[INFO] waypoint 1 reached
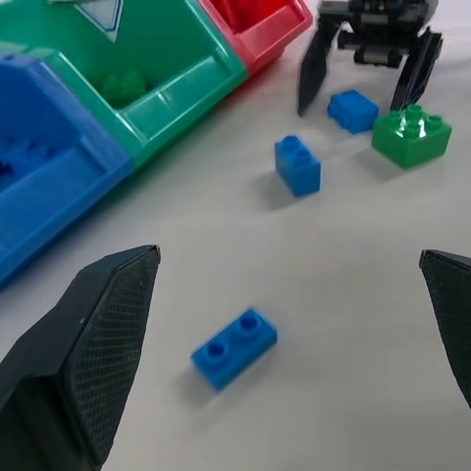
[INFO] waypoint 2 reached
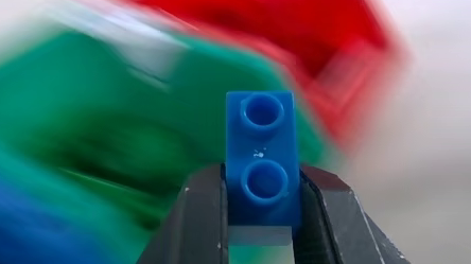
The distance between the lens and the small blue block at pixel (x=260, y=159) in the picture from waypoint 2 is 9 cm.
